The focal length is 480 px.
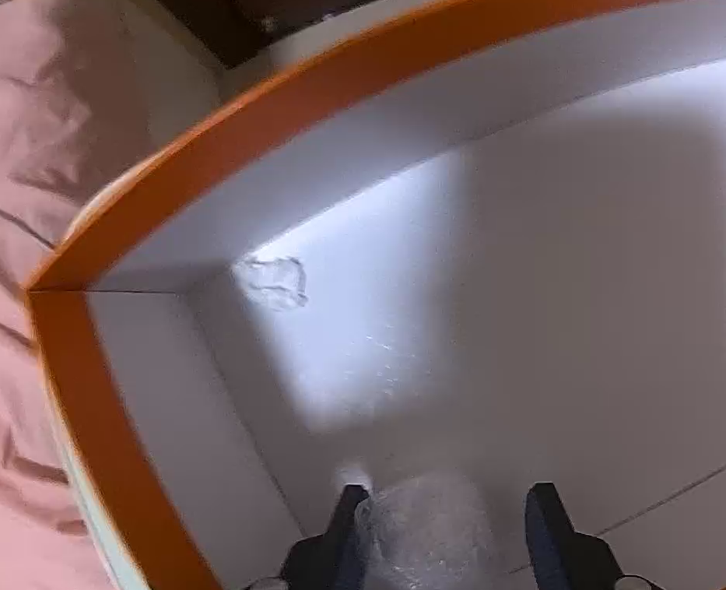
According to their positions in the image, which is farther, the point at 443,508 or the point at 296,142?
the point at 443,508

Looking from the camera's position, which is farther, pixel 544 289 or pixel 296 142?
pixel 544 289

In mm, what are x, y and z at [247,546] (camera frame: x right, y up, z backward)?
(-31, -60, -104)

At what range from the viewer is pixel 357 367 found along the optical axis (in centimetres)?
13.2

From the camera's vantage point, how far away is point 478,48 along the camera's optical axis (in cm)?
8.1

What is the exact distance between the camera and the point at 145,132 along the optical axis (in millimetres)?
418

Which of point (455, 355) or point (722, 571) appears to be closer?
point (722, 571)

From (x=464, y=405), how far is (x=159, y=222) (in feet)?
0.294

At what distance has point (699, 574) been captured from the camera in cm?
7.5

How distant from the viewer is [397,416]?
5.08 inches

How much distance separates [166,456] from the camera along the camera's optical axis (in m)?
0.097

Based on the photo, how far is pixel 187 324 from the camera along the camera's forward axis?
0.132m

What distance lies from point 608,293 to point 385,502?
3.33 inches

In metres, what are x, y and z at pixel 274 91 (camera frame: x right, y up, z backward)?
(-0.015, 0.033, -0.072)

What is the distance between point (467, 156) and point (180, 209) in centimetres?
7.6

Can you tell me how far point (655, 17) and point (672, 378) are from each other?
97 mm

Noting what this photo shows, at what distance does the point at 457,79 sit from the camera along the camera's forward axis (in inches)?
3.55
